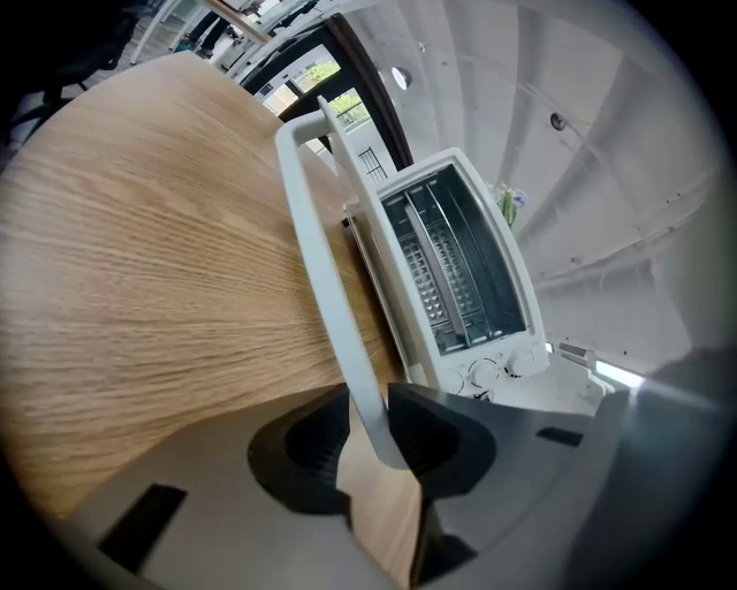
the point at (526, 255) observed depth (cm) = 370
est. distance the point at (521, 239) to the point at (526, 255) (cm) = 49
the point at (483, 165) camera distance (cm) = 369
